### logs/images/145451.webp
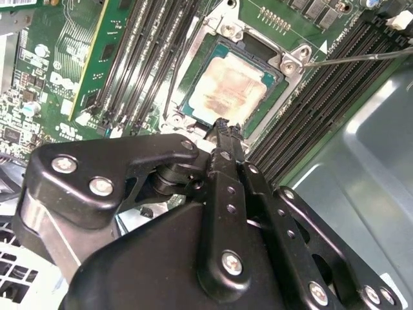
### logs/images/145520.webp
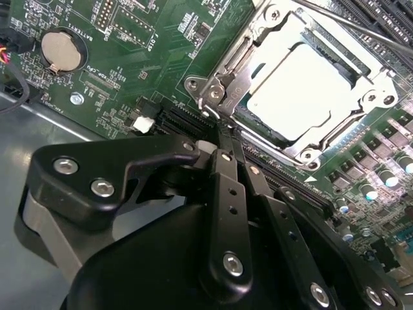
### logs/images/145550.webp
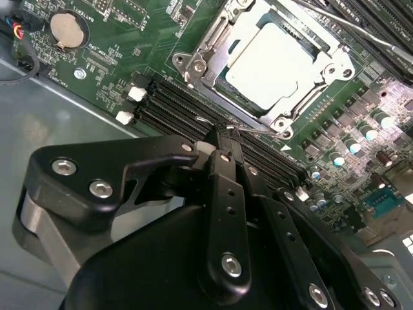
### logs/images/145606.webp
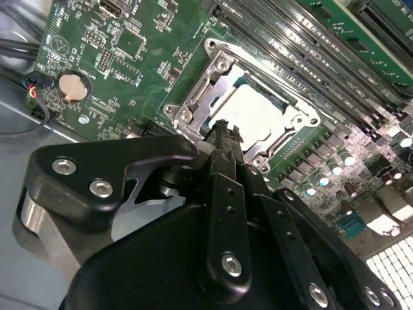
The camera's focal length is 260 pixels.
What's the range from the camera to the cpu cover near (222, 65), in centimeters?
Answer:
16.8 cm
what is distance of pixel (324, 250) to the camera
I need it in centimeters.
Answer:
9.4 cm
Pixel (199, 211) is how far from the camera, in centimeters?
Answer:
8.5 cm
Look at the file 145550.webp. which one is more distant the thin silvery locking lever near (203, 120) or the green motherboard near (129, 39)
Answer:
the thin silvery locking lever
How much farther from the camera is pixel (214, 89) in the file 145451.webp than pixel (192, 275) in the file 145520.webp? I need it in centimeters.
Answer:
10.7 cm
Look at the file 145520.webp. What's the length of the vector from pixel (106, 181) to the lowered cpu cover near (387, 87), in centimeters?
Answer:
14.7 cm
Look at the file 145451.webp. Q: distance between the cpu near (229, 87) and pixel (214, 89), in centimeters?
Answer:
1.0 cm
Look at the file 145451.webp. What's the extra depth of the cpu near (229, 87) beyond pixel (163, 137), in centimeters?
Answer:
6.0 cm
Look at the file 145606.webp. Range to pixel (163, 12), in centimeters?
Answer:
15.8 cm
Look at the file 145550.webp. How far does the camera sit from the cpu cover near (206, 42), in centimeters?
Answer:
15.4 cm
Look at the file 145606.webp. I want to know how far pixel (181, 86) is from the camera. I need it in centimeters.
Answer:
18.3 cm
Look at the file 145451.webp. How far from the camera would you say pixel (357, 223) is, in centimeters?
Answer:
15.4 cm
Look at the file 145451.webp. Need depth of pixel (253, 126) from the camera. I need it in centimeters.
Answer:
19.4 cm
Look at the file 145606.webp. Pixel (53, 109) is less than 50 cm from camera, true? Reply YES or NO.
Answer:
YES
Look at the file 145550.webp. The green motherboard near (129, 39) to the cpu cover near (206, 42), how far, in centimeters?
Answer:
5.0 cm
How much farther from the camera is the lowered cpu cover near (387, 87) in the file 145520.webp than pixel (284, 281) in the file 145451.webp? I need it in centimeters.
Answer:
6.6 cm
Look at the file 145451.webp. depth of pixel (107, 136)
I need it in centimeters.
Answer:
19.9 cm
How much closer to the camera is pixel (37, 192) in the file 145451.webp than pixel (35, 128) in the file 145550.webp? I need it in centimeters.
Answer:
12.3 cm
